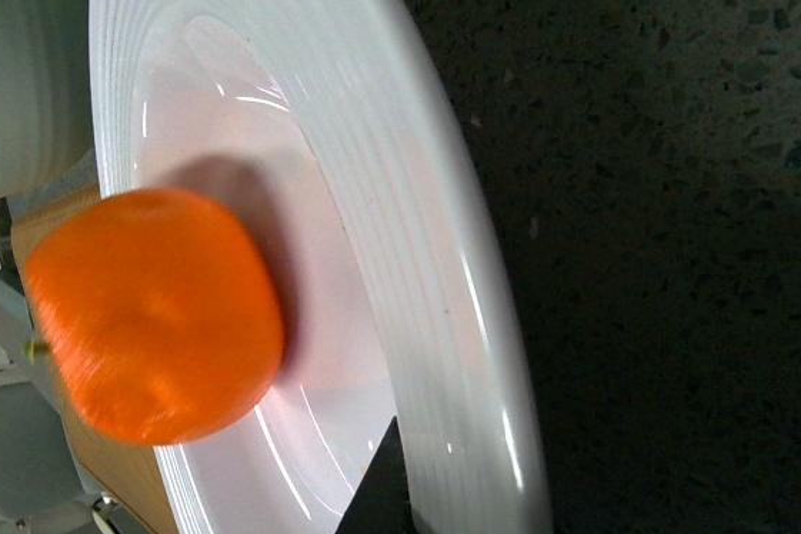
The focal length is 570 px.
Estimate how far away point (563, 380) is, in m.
0.112
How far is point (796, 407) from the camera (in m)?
0.082
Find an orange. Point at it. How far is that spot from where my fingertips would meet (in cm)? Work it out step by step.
Where the fingertips would meet: at (413, 431), depth ≈ 10.0 cm
Orange: at (153, 314), depth ≈ 13.0 cm
Ahead = object depth - fingertip depth = 13.0 - 10.0 = 3.0 cm
Right of the fingertips ≈ -5.7 cm
Down from the fingertips ≈ -2.0 cm
Straight-line distance = √(ahead² + right² + down²) = √(3.0² + (-5.7)² + (-2.0)²) = 6.7 cm
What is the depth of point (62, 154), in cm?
23.1
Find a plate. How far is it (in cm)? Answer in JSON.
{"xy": [399, 227], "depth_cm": 6.3}
